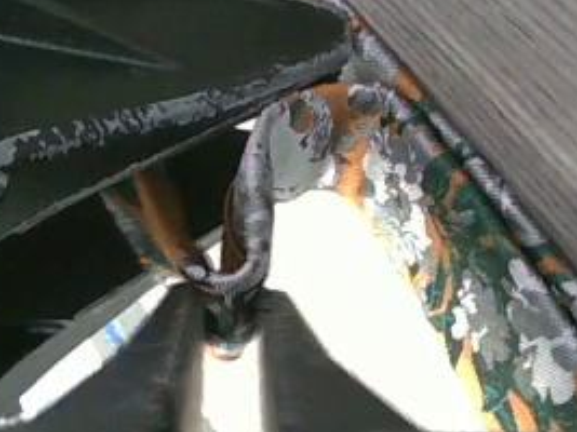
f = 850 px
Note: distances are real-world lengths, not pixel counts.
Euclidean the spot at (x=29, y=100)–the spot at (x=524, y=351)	87mm
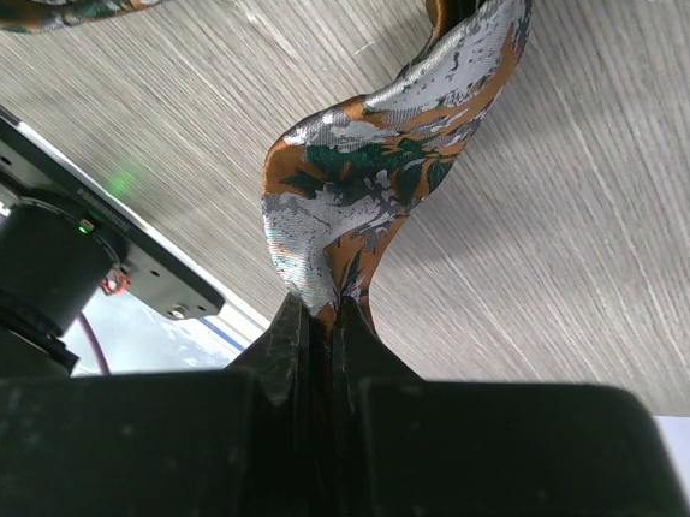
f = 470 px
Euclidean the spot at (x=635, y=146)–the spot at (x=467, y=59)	77mm
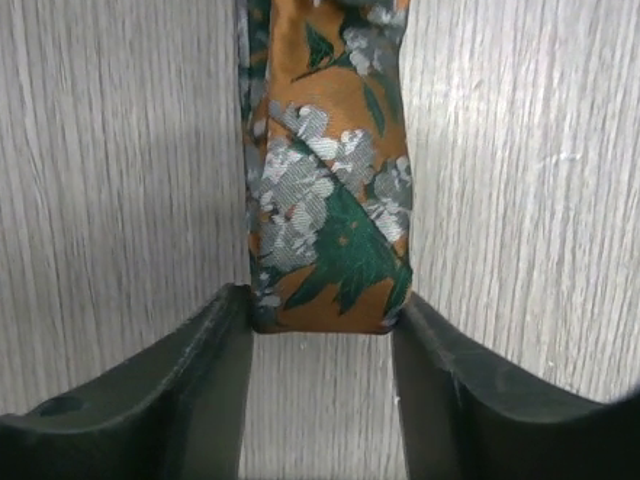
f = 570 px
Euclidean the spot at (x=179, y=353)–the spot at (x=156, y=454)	35mm
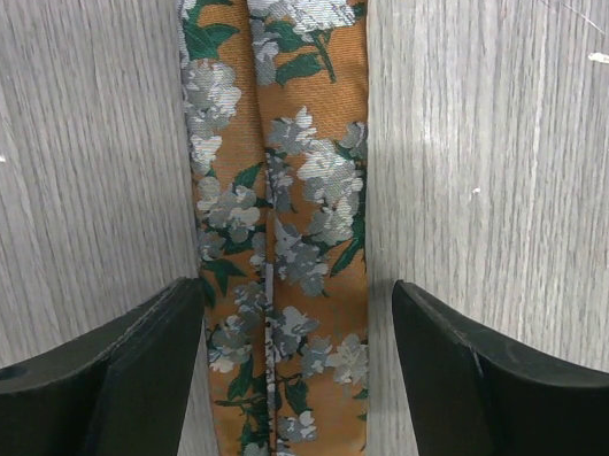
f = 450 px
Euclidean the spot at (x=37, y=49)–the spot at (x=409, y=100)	115mm
